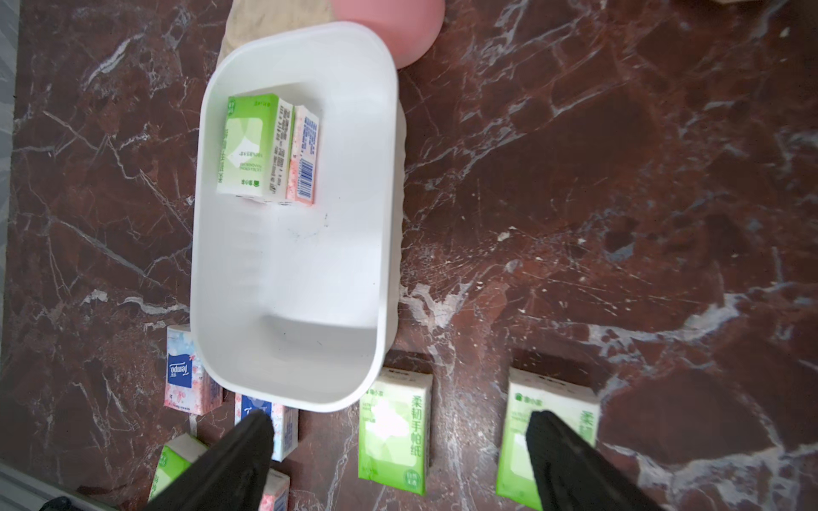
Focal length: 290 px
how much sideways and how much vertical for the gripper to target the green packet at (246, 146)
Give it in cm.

11.9 cm to the left, 6.1 cm up

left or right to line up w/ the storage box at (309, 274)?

left

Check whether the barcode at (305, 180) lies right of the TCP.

no

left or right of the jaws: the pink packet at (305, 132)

left

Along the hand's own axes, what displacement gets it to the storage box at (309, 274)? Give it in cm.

8.5 cm to the left, 4.4 cm down, 16.9 cm forward

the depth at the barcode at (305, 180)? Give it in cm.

24.9 cm

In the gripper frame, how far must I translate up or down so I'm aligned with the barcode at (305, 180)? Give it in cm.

3.2 cm up

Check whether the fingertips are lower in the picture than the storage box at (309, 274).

yes

